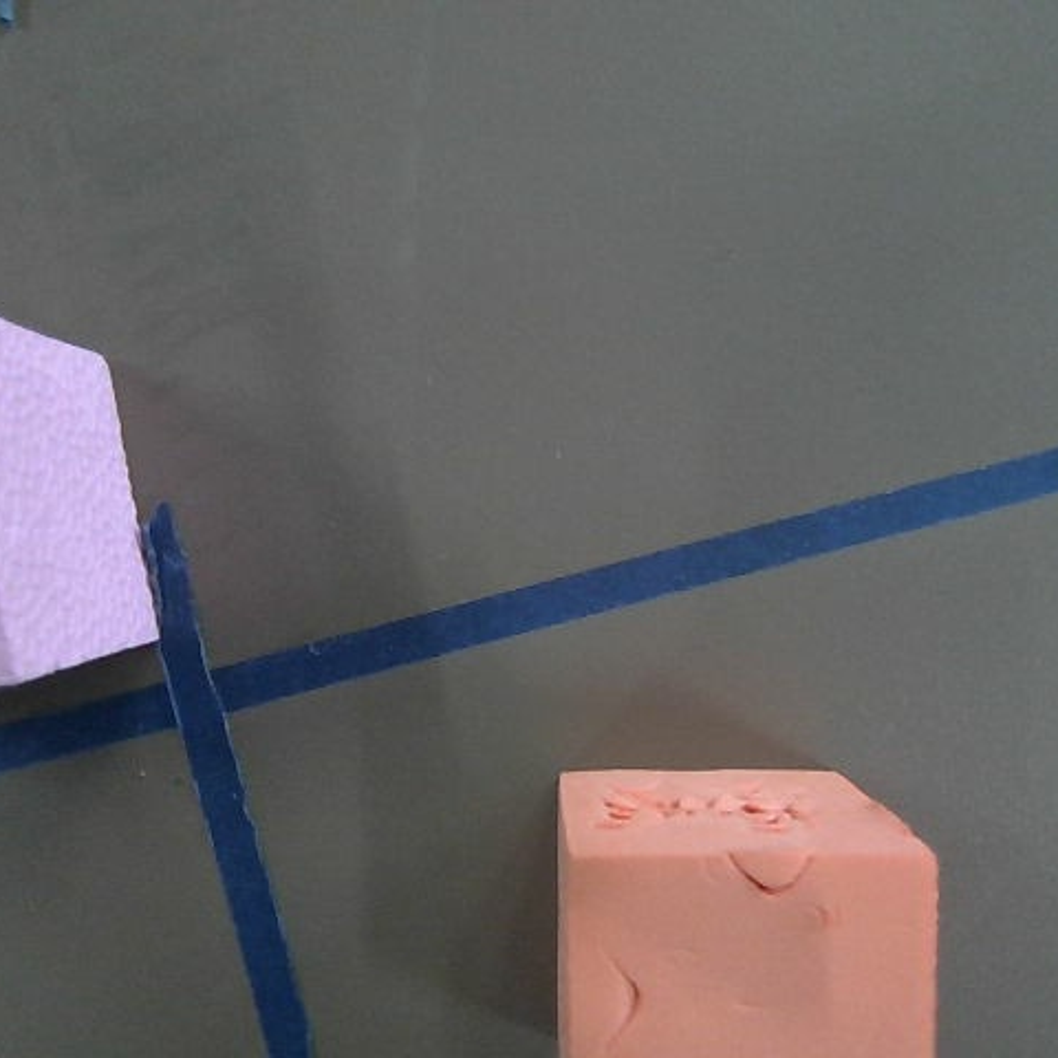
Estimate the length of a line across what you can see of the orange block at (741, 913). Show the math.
Physical span: about 6.3 cm
Endpoints: (558, 913), (937, 913)
Span in the image = 937 - 558 = 379 px
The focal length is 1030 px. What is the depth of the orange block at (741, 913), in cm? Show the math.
Distance from the camera = focal length * physical span / span in the image = 1030 * 6.3 / 379 = 17.1 cm
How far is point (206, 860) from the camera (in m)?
0.22
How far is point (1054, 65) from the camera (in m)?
0.23
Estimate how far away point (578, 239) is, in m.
0.22
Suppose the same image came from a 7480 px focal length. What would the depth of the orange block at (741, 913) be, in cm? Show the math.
Distance from the camera = focal length * physical span / span in the image = 7480 * 6.3 / 379 = 124.3 cm
